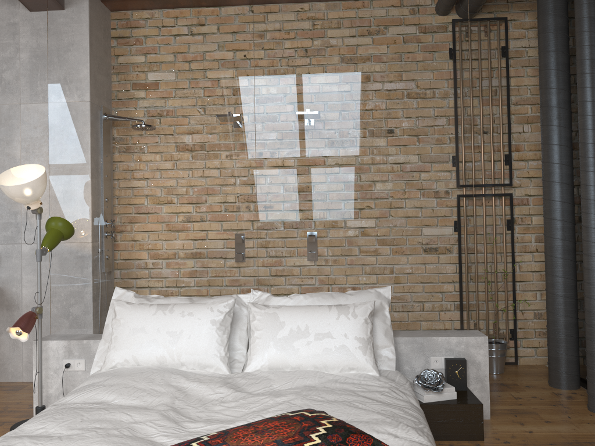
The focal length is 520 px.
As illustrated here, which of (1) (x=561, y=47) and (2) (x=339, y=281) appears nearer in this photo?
(2) (x=339, y=281)

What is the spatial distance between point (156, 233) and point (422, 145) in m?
1.85

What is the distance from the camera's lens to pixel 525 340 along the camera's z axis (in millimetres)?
4308

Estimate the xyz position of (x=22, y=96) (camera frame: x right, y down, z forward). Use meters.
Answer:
(-2.22, -1.03, 4.16)

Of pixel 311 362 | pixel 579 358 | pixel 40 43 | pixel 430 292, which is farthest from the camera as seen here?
pixel 40 43

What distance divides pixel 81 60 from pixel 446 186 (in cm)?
258

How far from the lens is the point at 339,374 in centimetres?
269

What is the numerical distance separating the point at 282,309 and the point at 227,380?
1.66 feet

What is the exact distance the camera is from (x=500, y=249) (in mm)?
4254

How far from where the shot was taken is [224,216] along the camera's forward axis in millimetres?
3409

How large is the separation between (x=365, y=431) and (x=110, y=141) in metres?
2.55

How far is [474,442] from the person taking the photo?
9.05 feet

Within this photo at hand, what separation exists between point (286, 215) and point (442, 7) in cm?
169

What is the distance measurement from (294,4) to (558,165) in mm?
2154

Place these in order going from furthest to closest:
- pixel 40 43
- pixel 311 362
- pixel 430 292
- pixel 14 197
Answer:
pixel 40 43 → pixel 430 292 → pixel 14 197 → pixel 311 362

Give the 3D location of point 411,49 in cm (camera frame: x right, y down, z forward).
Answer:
(74, -113, 336)

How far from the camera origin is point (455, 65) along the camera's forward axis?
3.34 meters

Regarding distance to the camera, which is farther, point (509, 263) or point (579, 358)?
point (509, 263)

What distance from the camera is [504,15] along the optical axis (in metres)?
4.37

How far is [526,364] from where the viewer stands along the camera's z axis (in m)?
4.30

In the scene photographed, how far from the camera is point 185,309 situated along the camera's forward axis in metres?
2.88

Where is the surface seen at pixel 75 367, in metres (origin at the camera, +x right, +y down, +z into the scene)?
(-1.39, 0.91, 3.23)

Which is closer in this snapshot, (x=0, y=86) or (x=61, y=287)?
(x=61, y=287)
